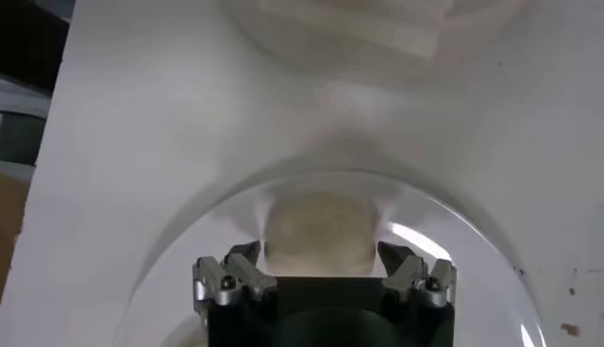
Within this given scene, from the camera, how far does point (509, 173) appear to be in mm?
259

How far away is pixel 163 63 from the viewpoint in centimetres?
25.9

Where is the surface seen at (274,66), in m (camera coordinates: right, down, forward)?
(-0.027, -0.092, 0.262)

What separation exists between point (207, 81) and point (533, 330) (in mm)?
325

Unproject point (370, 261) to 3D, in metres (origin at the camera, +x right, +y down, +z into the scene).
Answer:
(0.050, 0.066, 0.236)

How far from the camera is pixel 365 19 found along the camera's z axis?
27.0 cm

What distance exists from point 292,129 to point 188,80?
9.7cm

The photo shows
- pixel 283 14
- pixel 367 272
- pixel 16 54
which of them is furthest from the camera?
pixel 16 54

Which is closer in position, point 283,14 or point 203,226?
point 203,226

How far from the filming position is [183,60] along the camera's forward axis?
260 millimetres

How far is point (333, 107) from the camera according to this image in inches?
10.24

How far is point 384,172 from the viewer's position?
255mm

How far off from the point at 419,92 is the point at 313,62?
9.4cm

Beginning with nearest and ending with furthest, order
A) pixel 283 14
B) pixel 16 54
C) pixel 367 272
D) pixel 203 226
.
pixel 203 226
pixel 367 272
pixel 283 14
pixel 16 54

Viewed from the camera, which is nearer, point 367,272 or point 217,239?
point 217,239

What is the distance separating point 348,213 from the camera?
233 millimetres

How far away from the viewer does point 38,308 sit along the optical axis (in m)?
0.233

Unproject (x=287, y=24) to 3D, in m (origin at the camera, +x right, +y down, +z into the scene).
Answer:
(-0.016, -0.130, 0.267)

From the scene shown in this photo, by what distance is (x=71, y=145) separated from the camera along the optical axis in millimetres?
248

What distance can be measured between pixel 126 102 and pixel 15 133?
2.416 ft

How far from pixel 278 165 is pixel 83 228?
16.1cm

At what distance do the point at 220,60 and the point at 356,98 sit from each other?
4.71 inches
